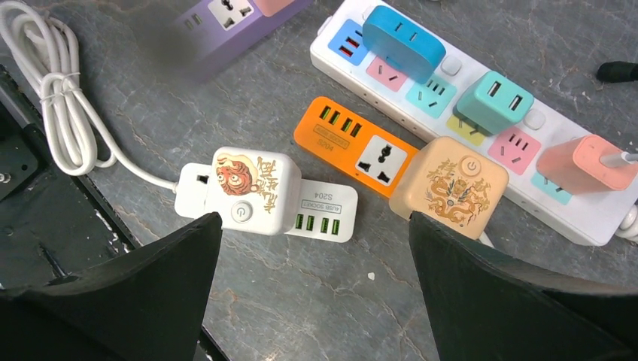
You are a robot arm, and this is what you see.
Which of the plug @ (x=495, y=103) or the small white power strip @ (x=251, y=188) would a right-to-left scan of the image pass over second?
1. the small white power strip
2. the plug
1. the small white power strip
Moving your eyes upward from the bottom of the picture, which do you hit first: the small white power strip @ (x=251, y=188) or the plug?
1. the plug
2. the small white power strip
2. the small white power strip
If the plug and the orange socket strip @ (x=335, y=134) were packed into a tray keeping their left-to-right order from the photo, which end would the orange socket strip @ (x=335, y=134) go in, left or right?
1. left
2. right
1. left
